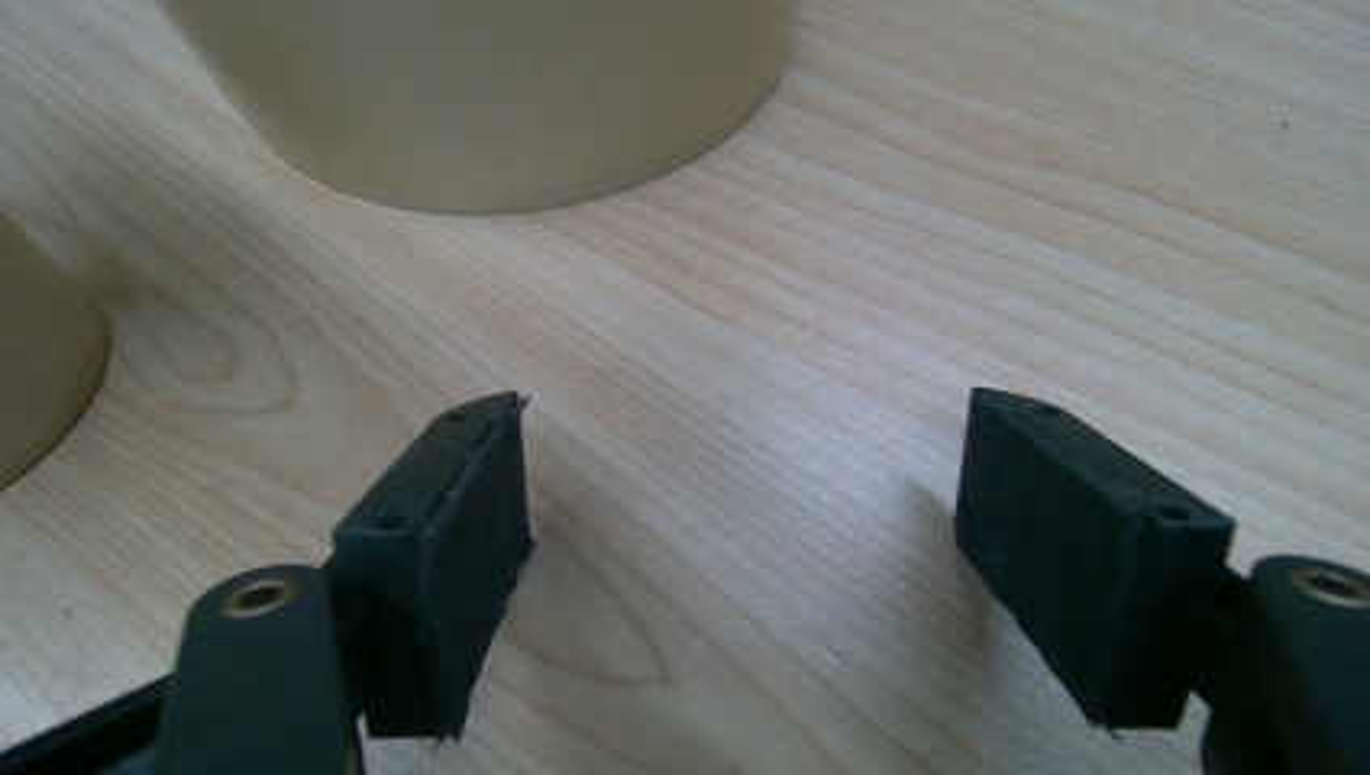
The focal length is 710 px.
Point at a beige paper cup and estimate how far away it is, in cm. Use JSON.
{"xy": [460, 104], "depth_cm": 11.5}
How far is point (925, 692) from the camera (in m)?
0.094
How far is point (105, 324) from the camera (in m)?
0.124
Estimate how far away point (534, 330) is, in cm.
12.4
